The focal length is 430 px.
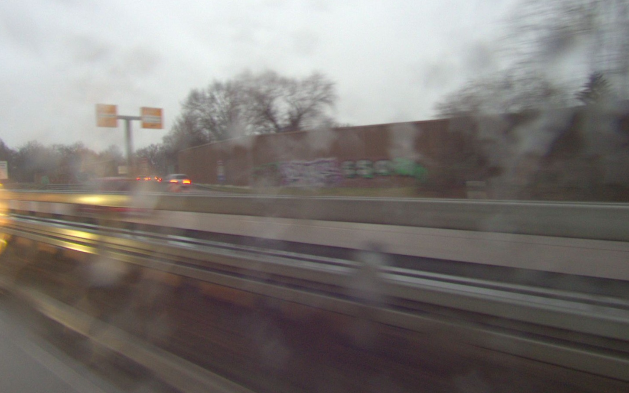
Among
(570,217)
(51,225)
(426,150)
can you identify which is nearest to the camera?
(570,217)

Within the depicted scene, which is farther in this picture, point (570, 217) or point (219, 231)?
point (219, 231)

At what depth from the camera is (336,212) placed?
3.43 m

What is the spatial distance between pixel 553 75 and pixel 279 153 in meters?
22.5

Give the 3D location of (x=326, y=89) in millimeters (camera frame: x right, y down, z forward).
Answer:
(1236, -11026, 45469)

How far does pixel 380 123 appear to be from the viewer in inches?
1296

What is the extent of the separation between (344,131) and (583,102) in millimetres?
17496

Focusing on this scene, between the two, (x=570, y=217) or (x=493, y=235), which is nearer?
(x=570, y=217)

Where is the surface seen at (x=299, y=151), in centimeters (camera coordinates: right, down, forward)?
(-130, -382, 3750)

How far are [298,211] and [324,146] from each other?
32652 mm

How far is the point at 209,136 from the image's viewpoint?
61798 mm

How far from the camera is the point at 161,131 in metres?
38.8

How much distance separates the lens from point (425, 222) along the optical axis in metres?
2.97

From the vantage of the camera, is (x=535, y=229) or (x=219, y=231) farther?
(x=219, y=231)

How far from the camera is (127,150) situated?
37.1 metres

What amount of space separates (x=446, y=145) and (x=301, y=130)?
46.0ft

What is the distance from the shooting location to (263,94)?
4142 centimetres

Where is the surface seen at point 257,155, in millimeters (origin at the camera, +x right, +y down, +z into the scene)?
(-5395, -3748, 40523)

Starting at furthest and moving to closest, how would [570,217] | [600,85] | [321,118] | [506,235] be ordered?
[321,118] > [600,85] > [506,235] > [570,217]

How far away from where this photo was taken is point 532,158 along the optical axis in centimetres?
2229

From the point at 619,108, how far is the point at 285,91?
31.6 metres

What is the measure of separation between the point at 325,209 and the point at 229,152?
141 feet

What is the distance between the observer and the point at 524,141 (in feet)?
90.4
